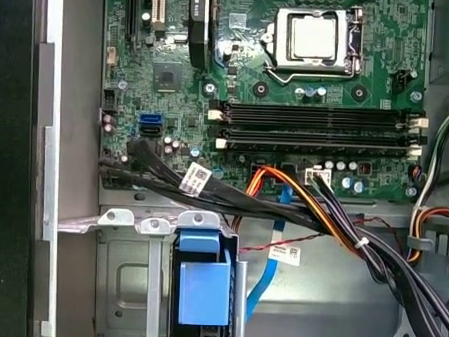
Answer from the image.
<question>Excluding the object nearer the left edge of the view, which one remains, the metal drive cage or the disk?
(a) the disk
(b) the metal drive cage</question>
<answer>(a)</answer>
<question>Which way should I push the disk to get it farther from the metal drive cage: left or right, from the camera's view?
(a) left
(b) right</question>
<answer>(b)</answer>
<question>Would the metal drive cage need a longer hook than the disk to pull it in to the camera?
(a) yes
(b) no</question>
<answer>(a)</answer>
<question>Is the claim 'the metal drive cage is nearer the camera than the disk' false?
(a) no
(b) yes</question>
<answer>(b)</answer>
